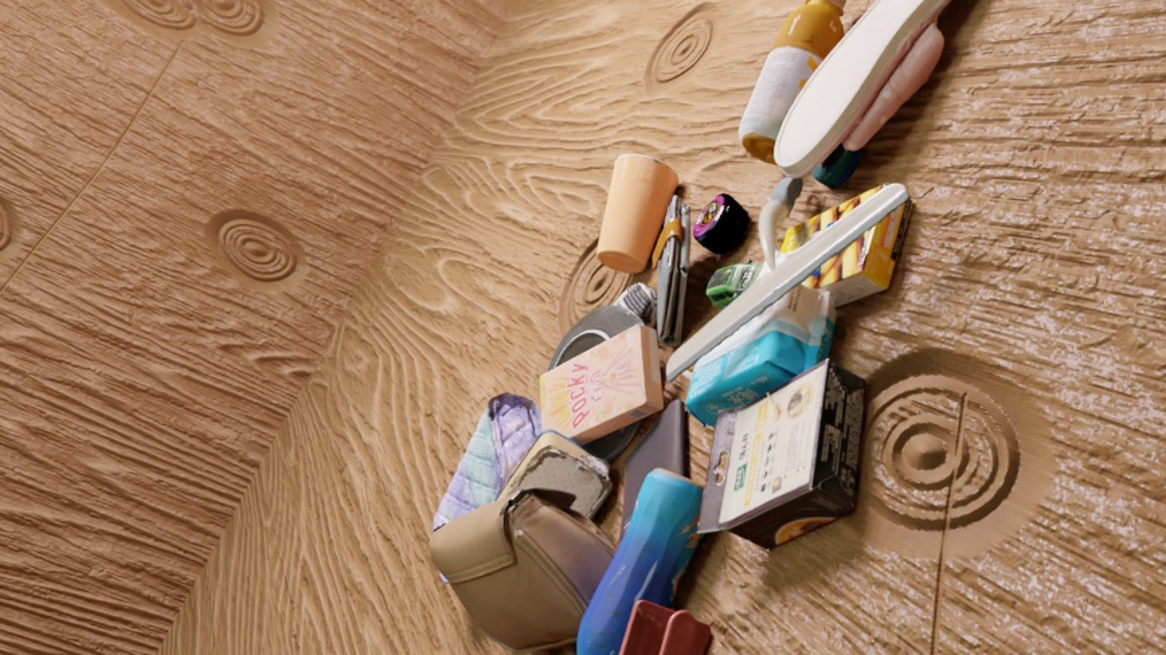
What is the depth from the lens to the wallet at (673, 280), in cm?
126.1
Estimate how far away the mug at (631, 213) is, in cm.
143.4
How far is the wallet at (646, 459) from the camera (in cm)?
113.8
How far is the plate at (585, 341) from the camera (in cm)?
128.4
